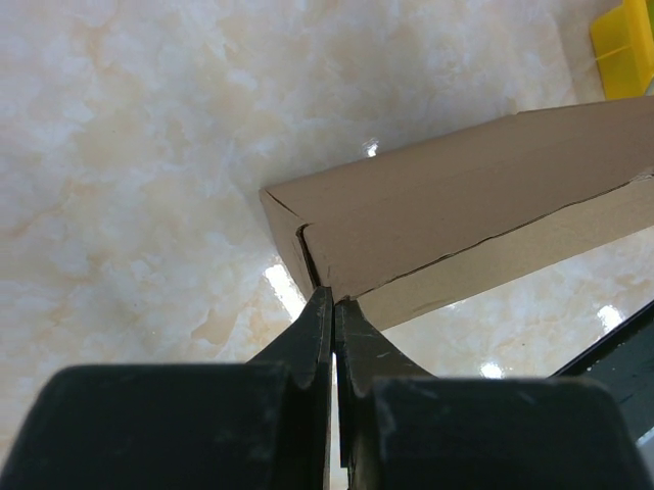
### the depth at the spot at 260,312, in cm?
About 35.4 cm

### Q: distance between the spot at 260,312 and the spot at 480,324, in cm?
About 22.3 cm

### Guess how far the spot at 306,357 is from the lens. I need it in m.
About 0.083 m

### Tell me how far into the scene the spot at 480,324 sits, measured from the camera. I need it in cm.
About 40.7 cm

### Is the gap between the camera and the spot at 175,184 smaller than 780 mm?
Yes

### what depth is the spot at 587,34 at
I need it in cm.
About 40.1 cm

